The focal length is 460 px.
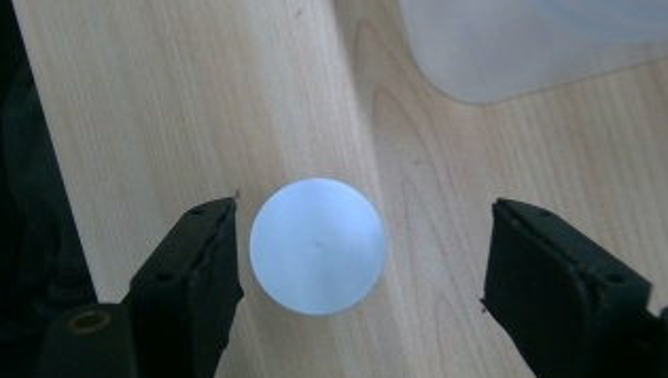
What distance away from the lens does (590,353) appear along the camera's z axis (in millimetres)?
71

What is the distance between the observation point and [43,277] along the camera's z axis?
0.283m

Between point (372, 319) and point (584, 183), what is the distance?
0.347ft

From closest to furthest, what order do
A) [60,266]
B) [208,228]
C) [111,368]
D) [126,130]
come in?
[111,368] → [208,228] → [126,130] → [60,266]

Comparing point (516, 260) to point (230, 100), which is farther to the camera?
point (230, 100)

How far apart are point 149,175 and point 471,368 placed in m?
0.154

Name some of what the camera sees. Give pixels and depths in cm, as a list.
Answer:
- small white-capped jar (319, 245): 13.4 cm

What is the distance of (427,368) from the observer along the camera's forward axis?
0.617ft

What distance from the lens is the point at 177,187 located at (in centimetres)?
18.6

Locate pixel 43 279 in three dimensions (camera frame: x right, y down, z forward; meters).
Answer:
(-0.184, 0.057, 0.284)

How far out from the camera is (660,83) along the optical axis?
199mm

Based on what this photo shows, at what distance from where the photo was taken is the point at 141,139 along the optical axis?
0.185 meters

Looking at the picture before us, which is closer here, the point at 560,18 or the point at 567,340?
the point at 567,340

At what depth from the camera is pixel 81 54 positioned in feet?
0.608

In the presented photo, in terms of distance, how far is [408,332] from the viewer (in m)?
0.188

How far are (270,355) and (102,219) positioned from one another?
8.7cm

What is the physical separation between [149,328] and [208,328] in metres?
0.012

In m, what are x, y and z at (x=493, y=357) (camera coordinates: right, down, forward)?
(0.066, 0.070, 0.190)
